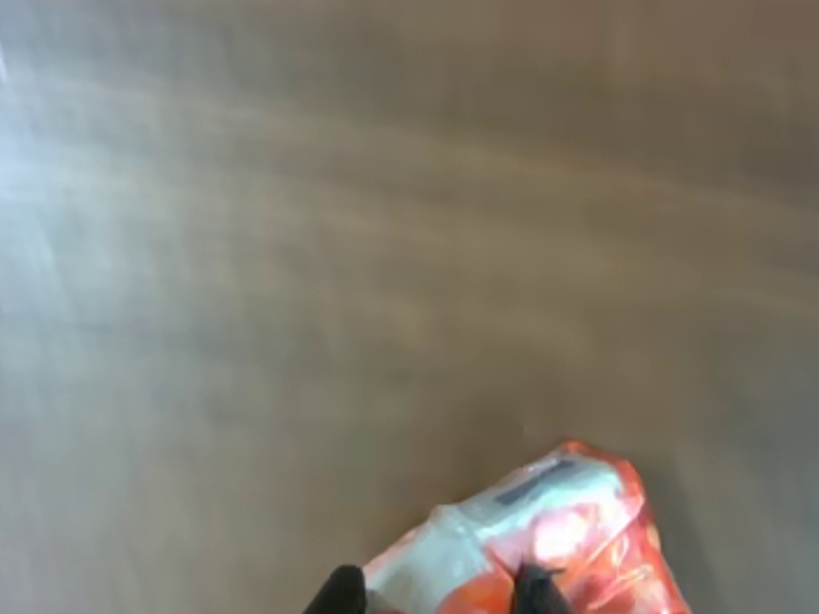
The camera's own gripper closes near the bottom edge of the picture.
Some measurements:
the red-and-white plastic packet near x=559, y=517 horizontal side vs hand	right
